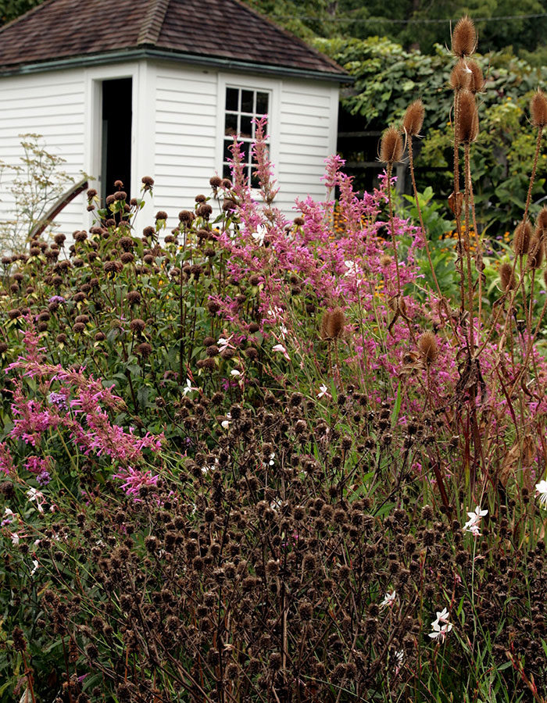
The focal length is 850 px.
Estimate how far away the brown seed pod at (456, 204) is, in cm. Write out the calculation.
Opposite edges: (458, 191), (458, 216)
True size ≈ 7.8 cm
Apparent size = 216 − 191 = 25 px
Depth = focal length × true size / apparent size = 850 × 7.8 / 25 = 265.2 cm
